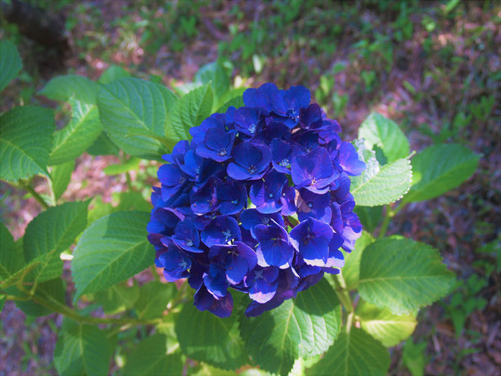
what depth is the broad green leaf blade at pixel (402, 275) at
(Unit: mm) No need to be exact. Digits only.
398
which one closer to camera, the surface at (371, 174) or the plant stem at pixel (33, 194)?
surface at (371, 174)
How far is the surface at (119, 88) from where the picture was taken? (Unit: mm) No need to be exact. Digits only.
396
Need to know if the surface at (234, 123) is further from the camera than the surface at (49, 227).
no
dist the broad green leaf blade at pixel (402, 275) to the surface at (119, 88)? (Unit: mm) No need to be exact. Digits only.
247
